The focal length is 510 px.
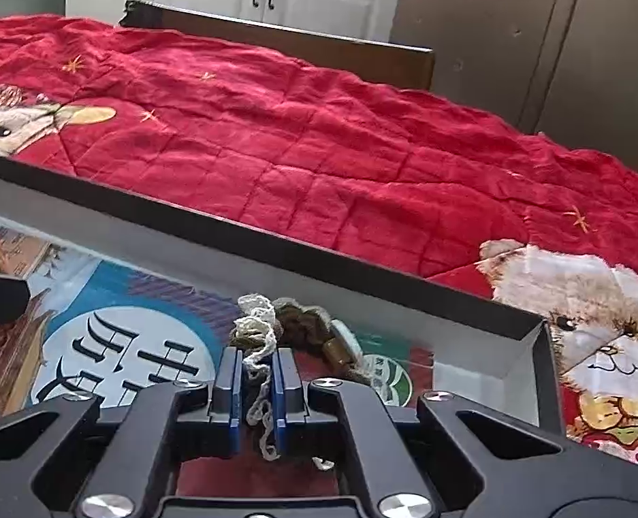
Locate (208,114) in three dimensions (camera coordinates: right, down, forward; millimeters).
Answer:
(-86, -115, 385)

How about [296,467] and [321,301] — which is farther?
[321,301]

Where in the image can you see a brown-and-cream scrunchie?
(282, 326)

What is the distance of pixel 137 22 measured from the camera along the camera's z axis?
2.151 ft

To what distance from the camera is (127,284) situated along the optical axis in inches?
8.47

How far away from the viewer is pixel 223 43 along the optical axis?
50.3 centimetres

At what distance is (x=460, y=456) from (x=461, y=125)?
0.436 m

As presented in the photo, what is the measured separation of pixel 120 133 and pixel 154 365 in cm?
21.1

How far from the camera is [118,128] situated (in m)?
0.347

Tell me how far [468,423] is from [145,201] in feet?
0.583

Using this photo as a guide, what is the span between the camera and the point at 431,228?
1.034 feet

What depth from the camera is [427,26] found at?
46.54 inches

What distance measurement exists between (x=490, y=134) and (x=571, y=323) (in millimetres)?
240

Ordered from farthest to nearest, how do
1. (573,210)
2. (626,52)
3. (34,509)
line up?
1. (626,52)
2. (573,210)
3. (34,509)

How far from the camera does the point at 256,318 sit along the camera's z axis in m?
0.146

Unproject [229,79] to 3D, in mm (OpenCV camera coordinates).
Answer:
(-80, -165, 441)

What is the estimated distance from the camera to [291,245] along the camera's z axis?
0.214 metres

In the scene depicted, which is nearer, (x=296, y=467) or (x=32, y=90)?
(x=296, y=467)
